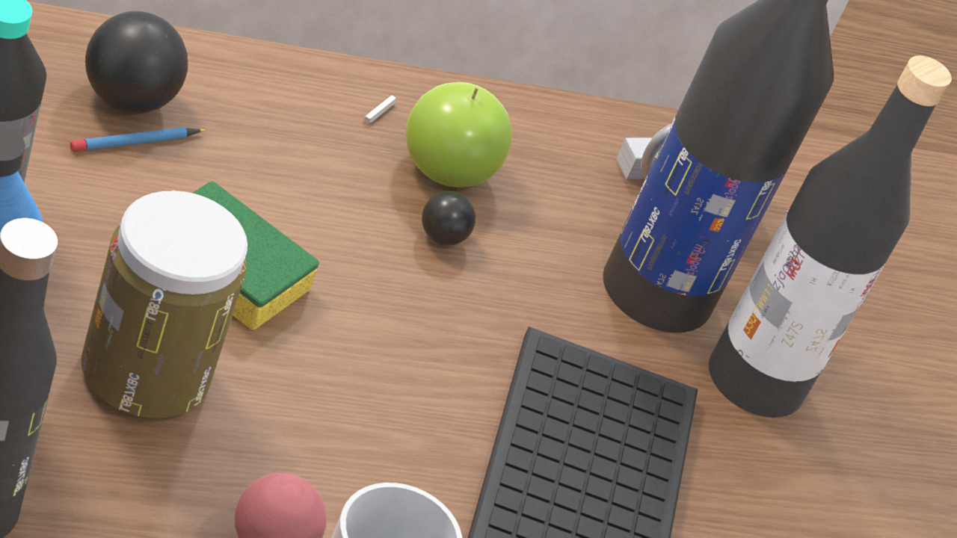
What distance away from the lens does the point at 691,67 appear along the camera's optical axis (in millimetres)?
2273

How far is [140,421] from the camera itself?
4.692ft

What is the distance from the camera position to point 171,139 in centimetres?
162.7

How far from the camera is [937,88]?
1.428 meters

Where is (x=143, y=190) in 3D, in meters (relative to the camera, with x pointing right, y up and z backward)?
(-0.239, 0.056, -1.584)

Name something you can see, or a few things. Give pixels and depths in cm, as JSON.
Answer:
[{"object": "bottle", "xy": [826, 255], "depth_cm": 150.2}]

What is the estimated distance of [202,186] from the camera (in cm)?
156.2

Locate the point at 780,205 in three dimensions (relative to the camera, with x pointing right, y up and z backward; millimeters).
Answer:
(244, 52, -1791)

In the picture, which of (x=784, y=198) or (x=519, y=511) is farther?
(x=784, y=198)

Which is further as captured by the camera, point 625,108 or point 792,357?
point 625,108

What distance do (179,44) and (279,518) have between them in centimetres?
42.3

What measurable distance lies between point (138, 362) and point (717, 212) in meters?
0.427

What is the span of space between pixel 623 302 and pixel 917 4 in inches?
79.19

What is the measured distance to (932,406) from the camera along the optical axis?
167.1cm

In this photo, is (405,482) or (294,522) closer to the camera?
(294,522)

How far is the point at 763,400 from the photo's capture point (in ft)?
5.237

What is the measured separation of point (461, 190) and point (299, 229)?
14.7cm

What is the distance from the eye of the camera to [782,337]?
1556mm
